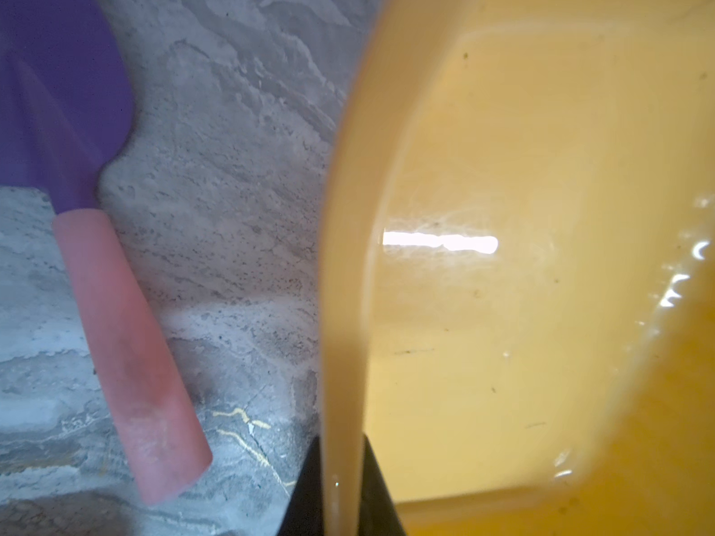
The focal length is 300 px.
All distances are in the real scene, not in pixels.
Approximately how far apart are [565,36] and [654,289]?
0.389ft

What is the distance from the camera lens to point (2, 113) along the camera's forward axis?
0.330 ft

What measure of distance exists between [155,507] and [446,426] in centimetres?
14.5

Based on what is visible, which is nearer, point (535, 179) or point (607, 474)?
point (535, 179)

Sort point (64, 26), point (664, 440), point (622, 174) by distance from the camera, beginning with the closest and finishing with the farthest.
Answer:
1. point (64, 26)
2. point (622, 174)
3. point (664, 440)

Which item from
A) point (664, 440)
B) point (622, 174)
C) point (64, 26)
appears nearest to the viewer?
point (64, 26)

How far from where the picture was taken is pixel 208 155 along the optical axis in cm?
12.5

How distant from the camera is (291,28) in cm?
12.9

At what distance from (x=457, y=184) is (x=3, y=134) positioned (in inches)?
6.53

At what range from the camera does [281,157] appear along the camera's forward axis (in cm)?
13.4

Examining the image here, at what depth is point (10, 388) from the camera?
0.112 metres

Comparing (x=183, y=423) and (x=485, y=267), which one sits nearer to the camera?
(x=183, y=423)

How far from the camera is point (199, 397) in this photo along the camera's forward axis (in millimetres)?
135

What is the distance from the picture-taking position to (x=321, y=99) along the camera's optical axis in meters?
0.137

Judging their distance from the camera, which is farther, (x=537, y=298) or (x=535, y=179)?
(x=537, y=298)

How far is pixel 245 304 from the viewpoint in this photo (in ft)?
0.449

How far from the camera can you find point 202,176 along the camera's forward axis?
0.126 meters

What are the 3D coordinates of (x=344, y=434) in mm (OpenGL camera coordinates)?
(-3, -34, -65)

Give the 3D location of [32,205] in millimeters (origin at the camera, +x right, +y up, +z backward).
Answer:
(-125, 23, -108)

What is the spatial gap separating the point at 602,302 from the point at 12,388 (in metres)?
0.259

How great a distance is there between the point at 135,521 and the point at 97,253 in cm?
12.1

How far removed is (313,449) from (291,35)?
0.149 metres

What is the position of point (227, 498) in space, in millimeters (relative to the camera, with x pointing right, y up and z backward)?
(-65, -108, -145)
